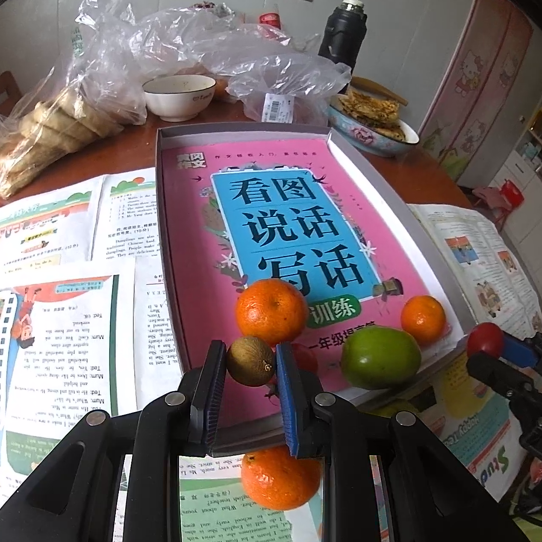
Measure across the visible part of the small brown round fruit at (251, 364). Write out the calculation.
Physical size ≈ 2.4 cm
Edge pixels: (251, 335), (251, 387)
Size in pixels = 387 - 335 = 52 px
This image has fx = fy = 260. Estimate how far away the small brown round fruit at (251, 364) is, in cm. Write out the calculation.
Depth = focal length * physical size / size in pixels = 260 * 2.4 / 52 = 12.0 cm
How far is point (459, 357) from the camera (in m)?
0.19
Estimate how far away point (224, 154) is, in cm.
27.4
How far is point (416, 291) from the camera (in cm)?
20.7
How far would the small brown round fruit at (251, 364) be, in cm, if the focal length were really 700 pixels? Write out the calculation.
Depth = focal length * physical size / size in pixels = 700 * 2.4 / 52 = 32.3 cm
